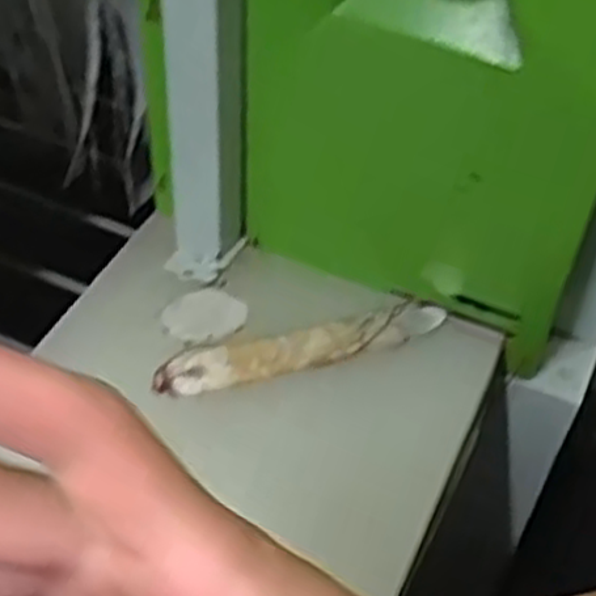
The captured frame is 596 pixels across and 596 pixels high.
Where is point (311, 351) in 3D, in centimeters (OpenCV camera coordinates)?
(0.7, 3.0, 54.3)

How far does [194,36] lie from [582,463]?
42.8cm

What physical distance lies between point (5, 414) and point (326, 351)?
36.5cm

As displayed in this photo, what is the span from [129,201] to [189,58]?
0.552 feet

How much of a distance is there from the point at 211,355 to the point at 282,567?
321mm

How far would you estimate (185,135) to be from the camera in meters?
0.54

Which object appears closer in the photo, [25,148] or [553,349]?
[553,349]

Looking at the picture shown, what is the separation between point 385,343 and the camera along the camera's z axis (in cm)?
54.7

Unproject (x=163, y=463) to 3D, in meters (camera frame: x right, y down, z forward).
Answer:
(-0.029, 0.035, 0.203)

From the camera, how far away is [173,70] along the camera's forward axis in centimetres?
51.2

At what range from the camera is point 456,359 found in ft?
1.80

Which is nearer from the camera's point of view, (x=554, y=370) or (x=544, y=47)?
(x=544, y=47)

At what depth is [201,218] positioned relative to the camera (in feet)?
1.90

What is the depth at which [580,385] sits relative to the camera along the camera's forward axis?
23.37 inches

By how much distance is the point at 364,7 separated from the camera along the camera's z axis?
48.5 centimetres

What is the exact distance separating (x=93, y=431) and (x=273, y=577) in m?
0.05

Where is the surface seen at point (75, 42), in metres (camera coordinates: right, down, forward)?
(-0.134, -0.154, 0.592)

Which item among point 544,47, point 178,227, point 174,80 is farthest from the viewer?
point 178,227

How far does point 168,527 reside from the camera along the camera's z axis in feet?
0.66

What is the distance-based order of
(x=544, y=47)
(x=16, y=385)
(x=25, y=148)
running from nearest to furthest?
(x=16, y=385) < (x=544, y=47) < (x=25, y=148)

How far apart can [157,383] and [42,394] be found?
335 mm

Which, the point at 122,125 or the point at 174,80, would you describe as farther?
the point at 122,125

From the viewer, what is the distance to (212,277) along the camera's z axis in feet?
1.93
